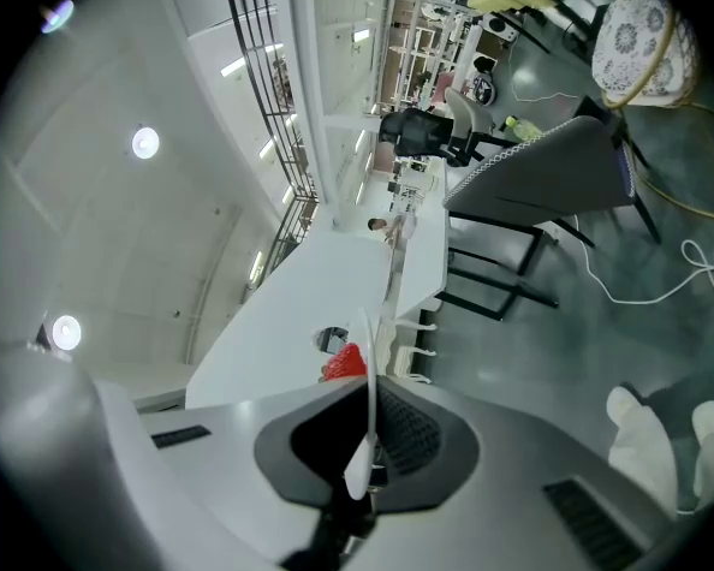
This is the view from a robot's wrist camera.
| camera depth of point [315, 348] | 2.52 m |
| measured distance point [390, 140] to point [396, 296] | 1.70 m |
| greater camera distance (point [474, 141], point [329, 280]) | point [329, 280] |
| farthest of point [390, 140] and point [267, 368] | point [267, 368] |
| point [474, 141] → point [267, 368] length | 3.21 m |
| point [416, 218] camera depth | 1.21 m |
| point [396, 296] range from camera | 2.26 m |
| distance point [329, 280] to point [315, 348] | 1.03 m |
